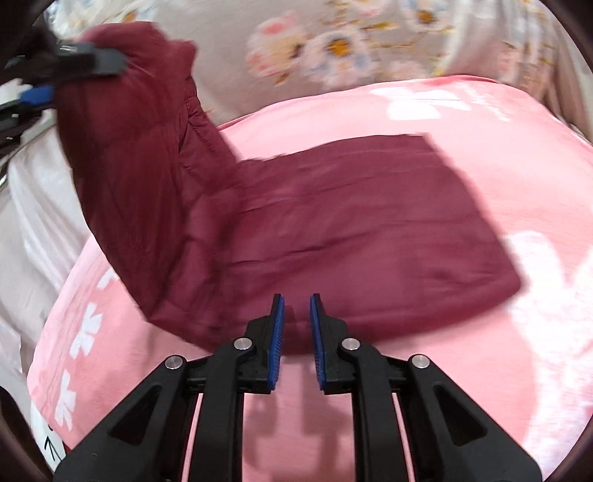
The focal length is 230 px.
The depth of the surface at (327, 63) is 0.503 m.
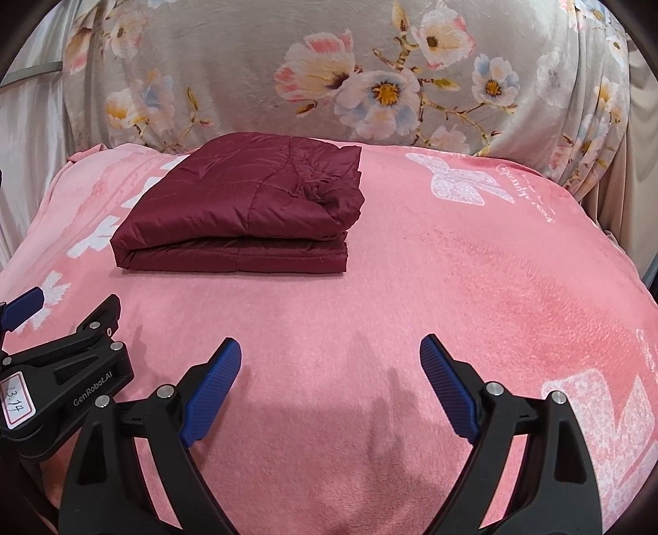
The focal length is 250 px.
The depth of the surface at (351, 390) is 0.138 m.
